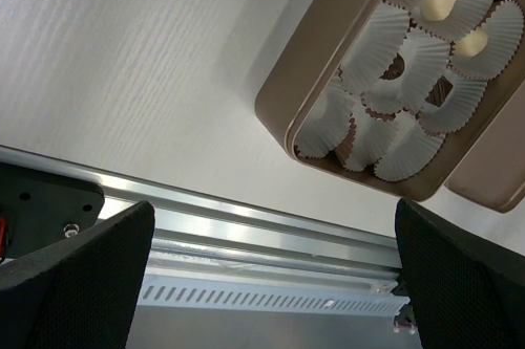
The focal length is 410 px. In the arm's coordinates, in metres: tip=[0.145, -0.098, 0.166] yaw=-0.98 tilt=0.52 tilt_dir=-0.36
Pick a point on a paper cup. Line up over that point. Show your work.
Paper cup: pixel (372, 51)
Where the gripper would land: (169, 61)
Offset right in the picture ≈ 0.145 m
Offset up in the picture ≈ -0.008 m, after correcting for the viewing angle (in raw pixels, the point is above the landing spot)
Picture right, in the arm's axes = (cos(yaw), sin(yaw)) = (cos(-0.98), sin(-0.98)) = (0.557, -0.830)
Picture up, in the arm's axes = (-sin(yaw), cos(yaw)) = (0.830, 0.557)
Move = offset right · picture right + offset up · picture up = 0.145 · (0.557, -0.830) + (-0.008) · (0.830, 0.557) = (0.074, -0.125) m
Target = tip + move = (0.145, -0.098) + (0.074, -0.125) = (0.219, -0.223) m
Length of the move = √(0.074² + (-0.125)²) = 0.145 m
Lined up already (within 0.02 m)? 0.145 ≥ 0.02, so no
